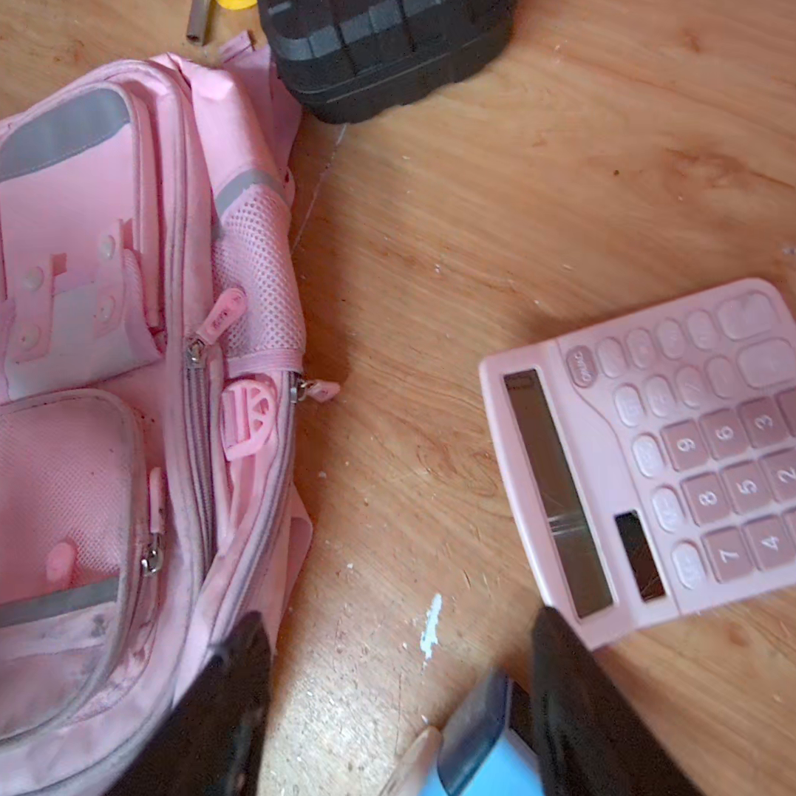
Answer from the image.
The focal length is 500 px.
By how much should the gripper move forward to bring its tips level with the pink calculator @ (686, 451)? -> Roughly 11.3 centimeters ahead of the tips.
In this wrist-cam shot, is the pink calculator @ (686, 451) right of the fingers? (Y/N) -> Y
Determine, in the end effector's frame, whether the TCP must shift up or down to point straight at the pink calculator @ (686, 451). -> Move the gripper down.
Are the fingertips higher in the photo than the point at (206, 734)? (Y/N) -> Y.
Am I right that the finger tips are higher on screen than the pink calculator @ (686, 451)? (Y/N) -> N.
